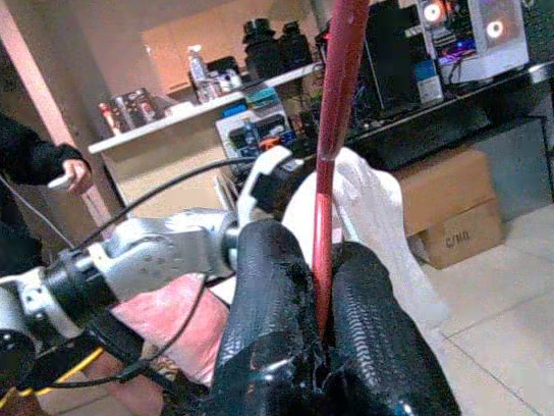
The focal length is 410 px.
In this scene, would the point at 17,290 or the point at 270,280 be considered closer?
the point at 270,280

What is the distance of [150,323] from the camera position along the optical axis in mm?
894

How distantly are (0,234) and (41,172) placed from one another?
0.18m

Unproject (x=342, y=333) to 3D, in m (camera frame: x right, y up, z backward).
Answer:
(0.011, -0.020, -0.065)

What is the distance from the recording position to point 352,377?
61 mm

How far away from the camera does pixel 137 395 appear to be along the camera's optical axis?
1030 mm

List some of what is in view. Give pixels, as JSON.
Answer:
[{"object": "red rod", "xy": [334, 131]}]

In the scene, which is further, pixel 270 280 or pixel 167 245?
pixel 167 245

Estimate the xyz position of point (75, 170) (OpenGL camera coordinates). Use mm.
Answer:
(-504, 93, -1031)

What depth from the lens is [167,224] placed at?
383 millimetres

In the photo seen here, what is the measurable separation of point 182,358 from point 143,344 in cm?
9.5

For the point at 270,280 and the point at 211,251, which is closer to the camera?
the point at 270,280

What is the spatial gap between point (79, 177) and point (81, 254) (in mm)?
745

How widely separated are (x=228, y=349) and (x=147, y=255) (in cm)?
32.1

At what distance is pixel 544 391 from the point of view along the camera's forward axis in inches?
39.51

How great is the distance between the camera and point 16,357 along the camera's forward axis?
0.31 meters

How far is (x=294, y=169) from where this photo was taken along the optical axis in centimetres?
36.4

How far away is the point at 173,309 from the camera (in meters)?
0.91
